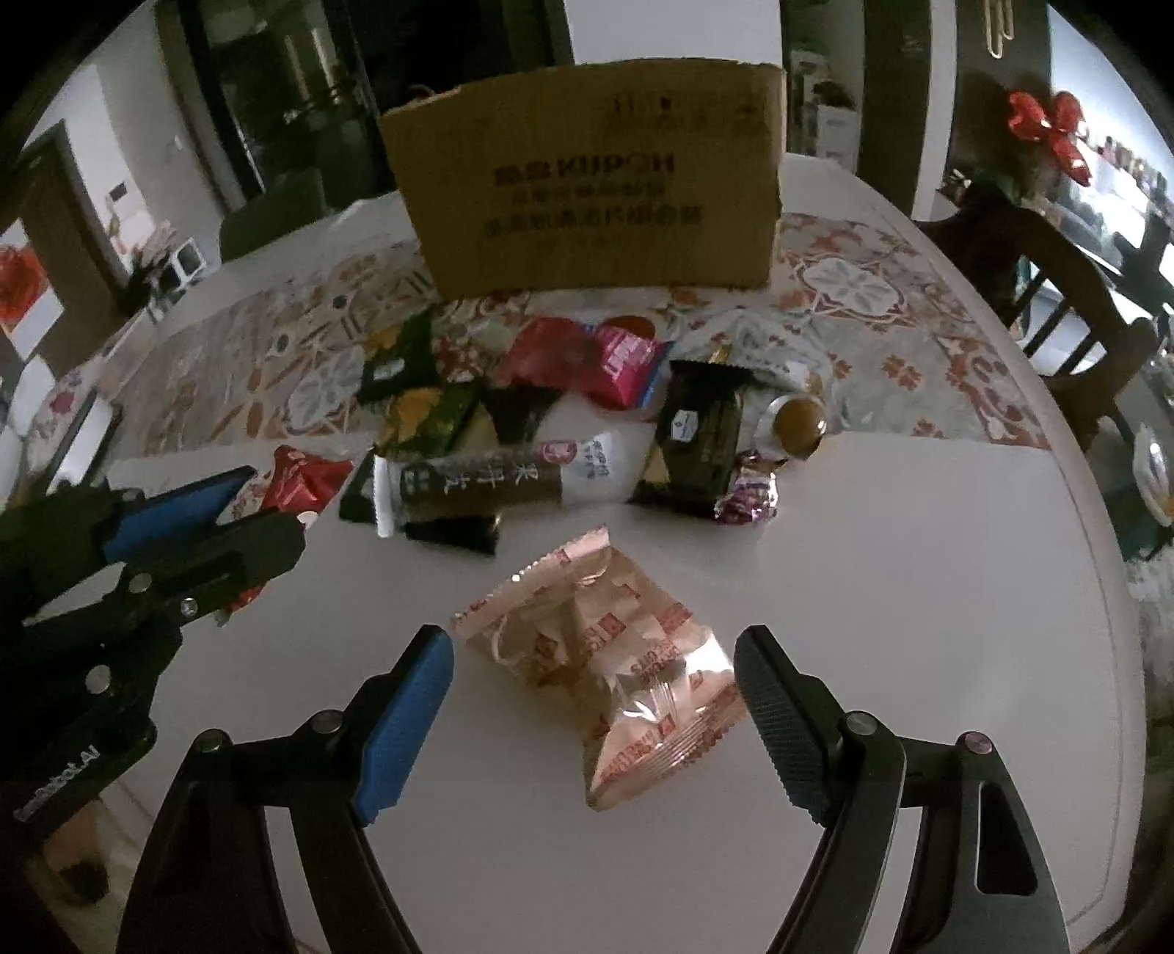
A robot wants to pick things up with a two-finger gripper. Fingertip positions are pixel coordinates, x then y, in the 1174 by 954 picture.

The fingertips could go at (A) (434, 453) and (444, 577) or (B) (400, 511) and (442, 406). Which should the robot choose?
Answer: A

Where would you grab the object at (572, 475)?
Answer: [[474, 440], [506, 569]]

